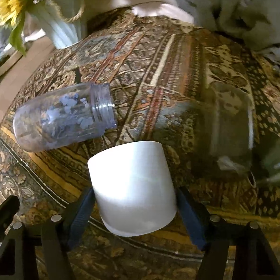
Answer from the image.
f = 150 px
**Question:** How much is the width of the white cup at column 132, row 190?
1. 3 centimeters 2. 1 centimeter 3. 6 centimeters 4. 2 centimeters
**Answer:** 3. 6 centimeters

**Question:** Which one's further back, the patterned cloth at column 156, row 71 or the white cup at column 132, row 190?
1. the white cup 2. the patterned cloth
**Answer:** 2. the patterned cloth

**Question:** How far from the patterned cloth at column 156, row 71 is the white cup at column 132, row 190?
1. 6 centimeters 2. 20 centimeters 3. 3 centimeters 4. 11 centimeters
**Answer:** 2. 20 centimeters

